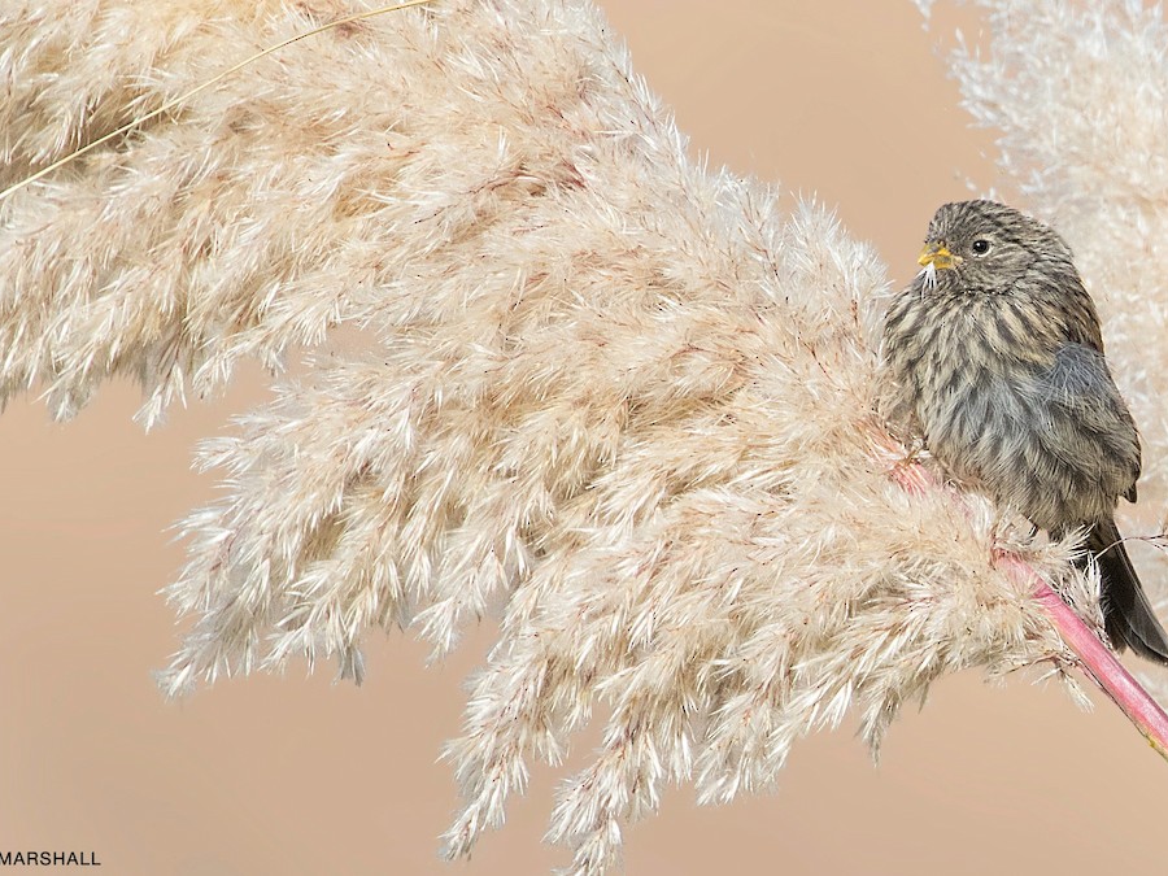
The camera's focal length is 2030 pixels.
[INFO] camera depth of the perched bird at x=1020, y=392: 44.5 cm
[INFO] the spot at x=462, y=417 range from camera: 40.6 cm
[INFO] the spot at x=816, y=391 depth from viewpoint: 40.3 cm
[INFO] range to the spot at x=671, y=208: 40.5 cm
